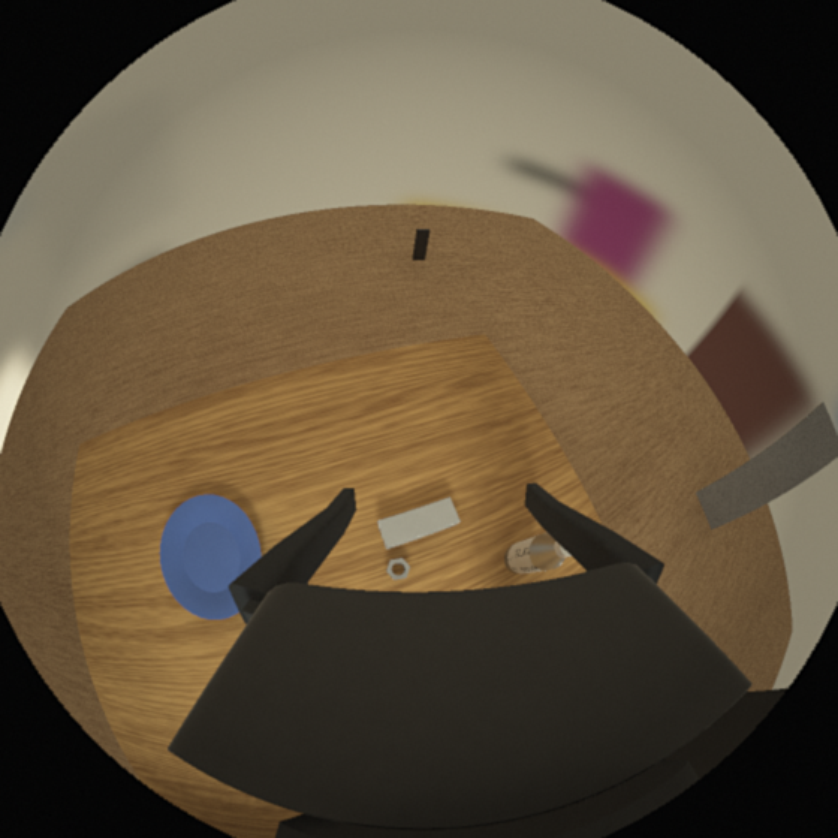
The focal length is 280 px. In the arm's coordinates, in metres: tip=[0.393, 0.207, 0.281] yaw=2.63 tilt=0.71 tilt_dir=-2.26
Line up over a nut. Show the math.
Nut: pixel (400, 561)
Spot straight below the gripper: (400, 552)
Error right in the image ≈ -0.001 m
Error up in the image ≈ -0.017 m
Image right, in the arm's axes = (cos(yaw), sin(yaw)) = (cos(2.63), sin(2.63)) = (-0.872, 0.490)
Image up, in the arm's axes = (-sin(yaw), cos(yaw)) = (-0.490, -0.872)
Move = error right * image right + error up * image up = -0.001 * (-0.872, 0.490) + (-0.017) * (-0.490, -0.872) = (0.009, 0.014) m
New position = tip + move = (0.393, 0.207) + (0.009, 0.014) = (0.402, 0.221) m
Distance to move = sqrt(0.009^2 + 0.014^2) = 0.017 m
Lined up to begin with (within 0.02 m)? 0.017 < 0.02, so yes
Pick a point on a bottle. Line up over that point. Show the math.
Bottle: pixel (534, 555)
Spot straight below the gripper: (400, 552)
Error right in the image ≈ 0.178 m
Error up in the image ≈ -0.024 m
Image right, in the arm's axes = (cos(yaw), sin(yaw)) = (cos(2.63), sin(2.63)) = (-0.872, 0.490)
Image up, in the arm's axes = (-sin(yaw), cos(yaw)) = (-0.490, -0.872)
Move = error right * image right + error up * image up = 0.178 * (-0.872, 0.490) + (-0.024) * (-0.490, -0.872) = (-0.143, 0.108) m
New position = tip + move = (0.393, 0.207) + (-0.143, 0.108) = (0.250, 0.315) m
Distance to move = sqrt((-0.143)^2 + 0.108^2) = 0.179 m
Lined up to begin with (within 0.02 m)? 0.179 >= 0.02, so no
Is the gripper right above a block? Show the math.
Block: pixel (418, 523)
Spot straight below the gripper: (400, 552)
Error right in the image ≈ 0.027 m
Error up in the image ≈ 0.045 m
Image right, in the arm's axes = (cos(yaw), sin(yaw)) = (cos(2.63), sin(2.63)) = (-0.872, 0.490)
Image up, in the arm's axes = (-sin(yaw), cos(yaw)) = (-0.490, -0.872)
Move = error right * image right + error up * image up = 0.027 * (-0.872, 0.490) + 0.045 * (-0.490, -0.872) = (-0.046, -0.026) m
New position = tip + move = (0.393, 0.207) + (-0.046, -0.026) = (0.347, 0.181) m
Distance to move = sqrt((-0.046)^2 + (-0.026)^2) = 0.053 m
Lined up (within 0.02 m)? 0.053 >= 0.02, so no
